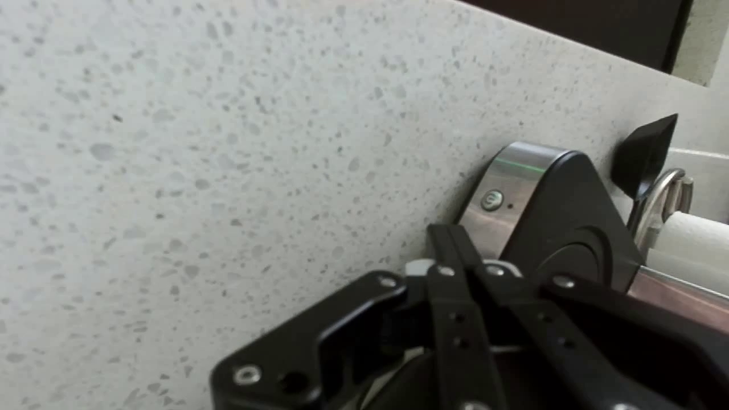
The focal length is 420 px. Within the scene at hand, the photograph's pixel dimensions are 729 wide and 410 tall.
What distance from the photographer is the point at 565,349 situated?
0.087m

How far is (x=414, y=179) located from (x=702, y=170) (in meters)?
0.457

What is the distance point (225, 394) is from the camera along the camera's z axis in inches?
3.13

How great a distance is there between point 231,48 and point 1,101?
0.171 feet

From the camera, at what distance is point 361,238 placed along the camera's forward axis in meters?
0.166

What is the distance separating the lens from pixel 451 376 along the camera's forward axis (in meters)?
0.076

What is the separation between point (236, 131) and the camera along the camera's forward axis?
0.399 ft

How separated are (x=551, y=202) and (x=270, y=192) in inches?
4.67

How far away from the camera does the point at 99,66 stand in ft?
0.318

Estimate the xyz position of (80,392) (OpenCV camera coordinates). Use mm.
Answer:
(-79, 51, 115)

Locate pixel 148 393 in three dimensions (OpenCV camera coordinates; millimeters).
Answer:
(-67, 57, 128)

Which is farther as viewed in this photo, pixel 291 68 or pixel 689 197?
pixel 689 197

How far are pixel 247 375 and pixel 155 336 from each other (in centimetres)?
5.5

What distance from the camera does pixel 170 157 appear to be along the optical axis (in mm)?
112

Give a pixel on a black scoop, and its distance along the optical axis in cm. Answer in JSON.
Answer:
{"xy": [641, 154], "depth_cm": 27.9}

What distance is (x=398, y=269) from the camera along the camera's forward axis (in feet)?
0.609

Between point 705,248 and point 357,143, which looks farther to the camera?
point 705,248

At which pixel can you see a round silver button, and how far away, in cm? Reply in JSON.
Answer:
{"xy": [492, 200], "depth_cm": 18.1}

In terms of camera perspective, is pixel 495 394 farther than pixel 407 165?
No
